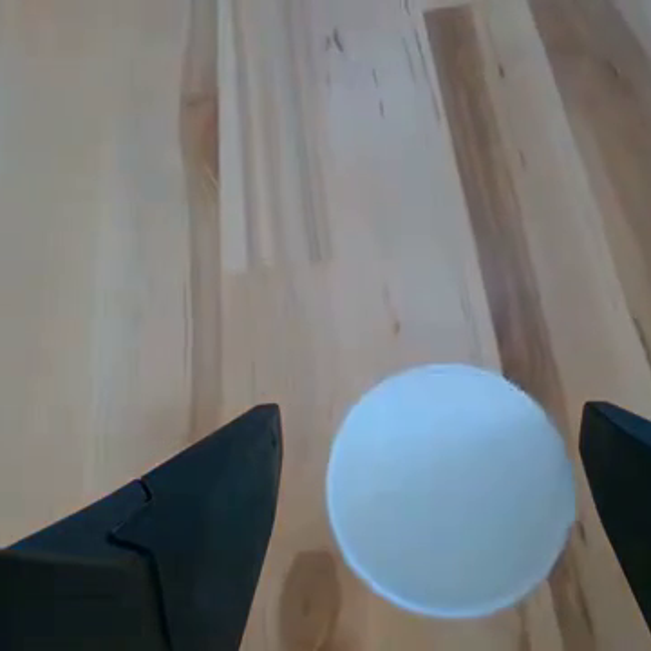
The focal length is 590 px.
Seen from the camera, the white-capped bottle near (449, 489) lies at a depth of 105 millimeters.
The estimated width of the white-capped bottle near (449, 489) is 45 millimeters.
